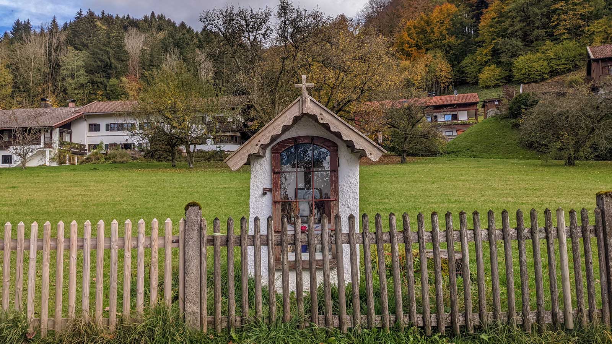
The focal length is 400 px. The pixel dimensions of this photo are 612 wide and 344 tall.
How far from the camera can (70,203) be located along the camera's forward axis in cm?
1548

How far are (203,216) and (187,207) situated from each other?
28.8ft

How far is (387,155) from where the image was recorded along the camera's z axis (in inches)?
1551

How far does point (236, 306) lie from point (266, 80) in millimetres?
24741

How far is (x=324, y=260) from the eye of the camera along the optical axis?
4.31m

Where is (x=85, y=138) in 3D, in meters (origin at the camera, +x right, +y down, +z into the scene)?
(-27.73, -4.21, 50.12)

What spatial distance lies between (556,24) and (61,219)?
8348 cm

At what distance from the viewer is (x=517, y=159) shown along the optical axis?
32531 millimetres

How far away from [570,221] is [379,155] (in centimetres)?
228

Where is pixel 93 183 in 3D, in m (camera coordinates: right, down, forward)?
(-11.63, 0.62, 21.86)

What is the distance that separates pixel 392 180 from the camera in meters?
21.0

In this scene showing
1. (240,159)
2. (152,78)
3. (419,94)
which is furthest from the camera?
(152,78)

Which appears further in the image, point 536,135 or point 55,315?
point 536,135

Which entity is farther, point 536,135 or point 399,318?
point 536,135

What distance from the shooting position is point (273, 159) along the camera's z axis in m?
5.50

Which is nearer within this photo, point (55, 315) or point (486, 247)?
point (55, 315)

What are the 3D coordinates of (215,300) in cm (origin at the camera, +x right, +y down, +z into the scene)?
(-99, 140, 435)

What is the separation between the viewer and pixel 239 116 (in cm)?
3616

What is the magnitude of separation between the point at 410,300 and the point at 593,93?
32.7 m

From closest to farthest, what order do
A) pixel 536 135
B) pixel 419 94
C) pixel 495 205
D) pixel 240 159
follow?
pixel 240 159 < pixel 495 205 < pixel 536 135 < pixel 419 94

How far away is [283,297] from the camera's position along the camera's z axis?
4344 mm

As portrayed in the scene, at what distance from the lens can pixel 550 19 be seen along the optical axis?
71.1 meters

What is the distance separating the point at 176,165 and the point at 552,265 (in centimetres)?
3371
